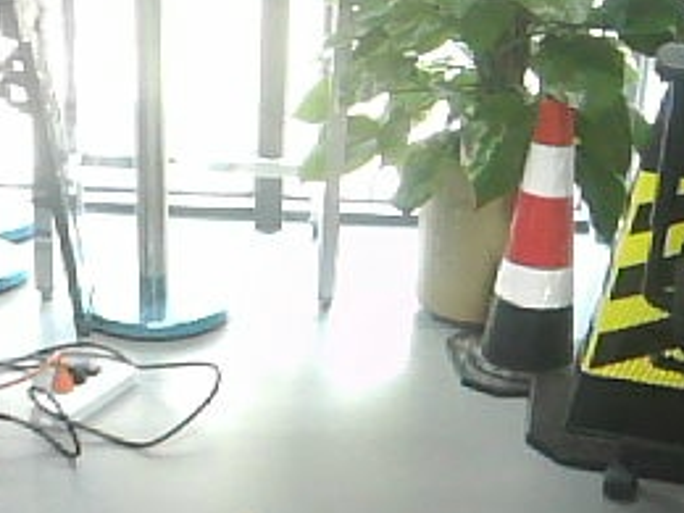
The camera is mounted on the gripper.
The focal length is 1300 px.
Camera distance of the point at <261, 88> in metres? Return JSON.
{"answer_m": 3.00}

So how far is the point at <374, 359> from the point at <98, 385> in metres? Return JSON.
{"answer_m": 0.52}

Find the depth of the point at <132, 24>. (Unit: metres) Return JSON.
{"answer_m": 2.33}

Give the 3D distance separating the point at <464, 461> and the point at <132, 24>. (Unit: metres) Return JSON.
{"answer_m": 0.98}

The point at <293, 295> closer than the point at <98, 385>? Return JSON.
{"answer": false}

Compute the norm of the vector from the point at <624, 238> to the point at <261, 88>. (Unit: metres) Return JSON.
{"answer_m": 1.23}

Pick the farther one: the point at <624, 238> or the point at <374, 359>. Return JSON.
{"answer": "point at <374, 359>"}

